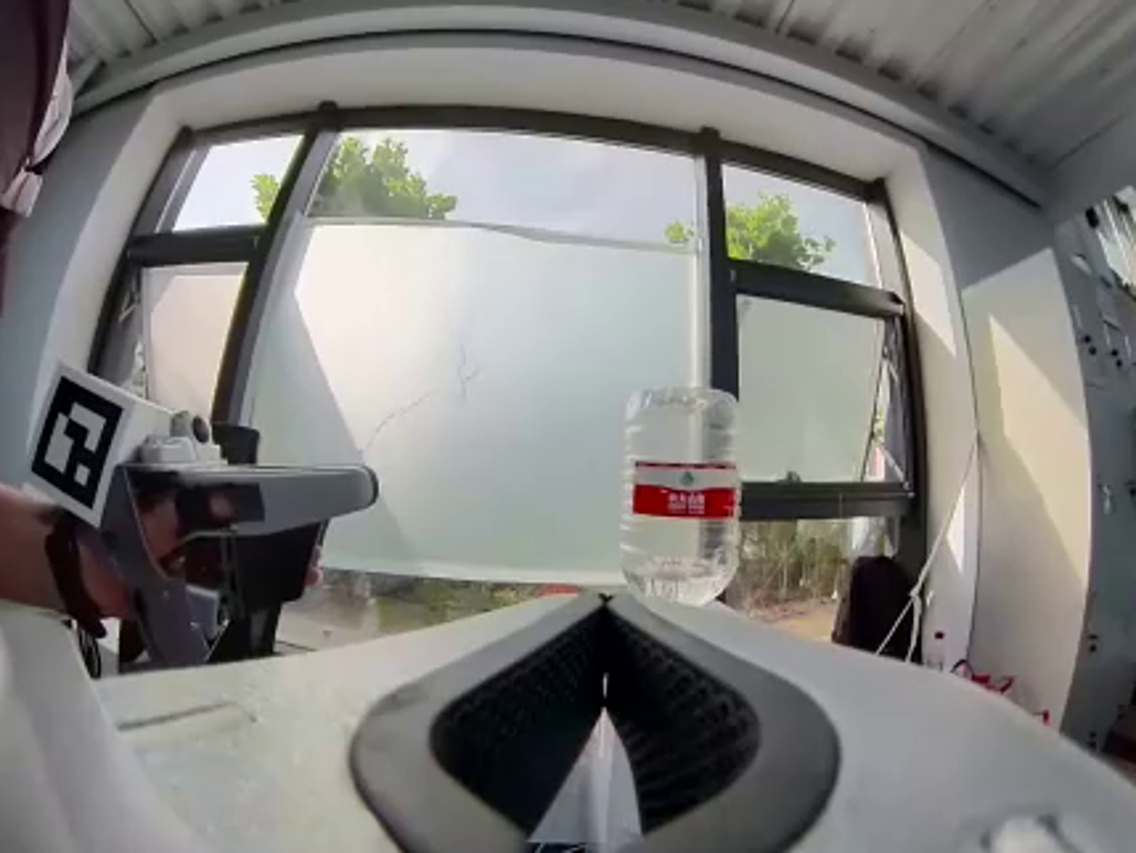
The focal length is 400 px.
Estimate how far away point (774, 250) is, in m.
1.551
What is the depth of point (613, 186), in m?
1.485
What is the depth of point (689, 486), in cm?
71.2
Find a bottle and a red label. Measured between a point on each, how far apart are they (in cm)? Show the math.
Bottle: pixel (681, 433), depth ≈ 73.1 cm
Red label: pixel (692, 504), depth ≈ 70.6 cm
Difference in the image plane ≈ 13.0 cm
Depth difference = 73.1 - 70.6 = 2.5 cm
Distance = sqrt(difference in the image plane^2 + depth difference^2) = sqrt(13.0^2 + 2.5^2) = 13.2 cm
